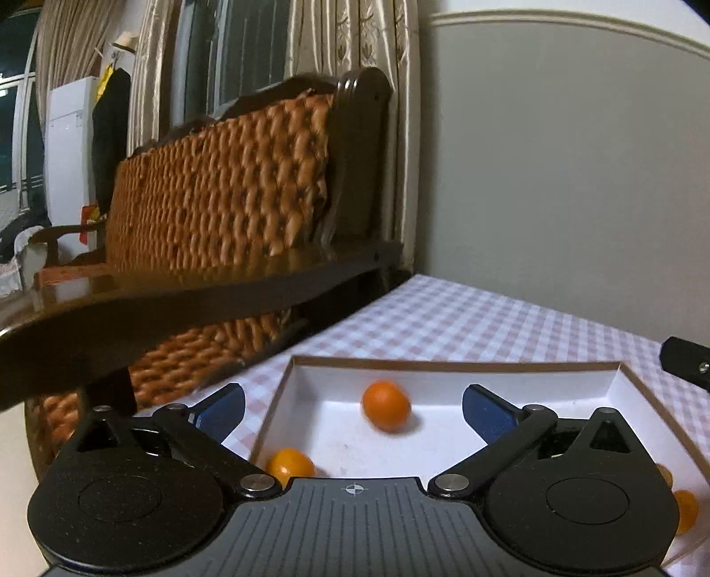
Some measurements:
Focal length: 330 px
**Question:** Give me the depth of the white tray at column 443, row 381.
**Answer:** Roughly 26.7 cm

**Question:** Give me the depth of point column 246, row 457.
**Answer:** Roughly 21.8 cm

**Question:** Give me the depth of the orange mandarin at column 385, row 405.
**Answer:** Roughly 24.2 cm

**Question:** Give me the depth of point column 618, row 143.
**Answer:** Roughly 36.6 cm

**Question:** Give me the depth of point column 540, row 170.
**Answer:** Roughly 47.3 cm

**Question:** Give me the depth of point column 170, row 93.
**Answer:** Roughly 131.4 cm

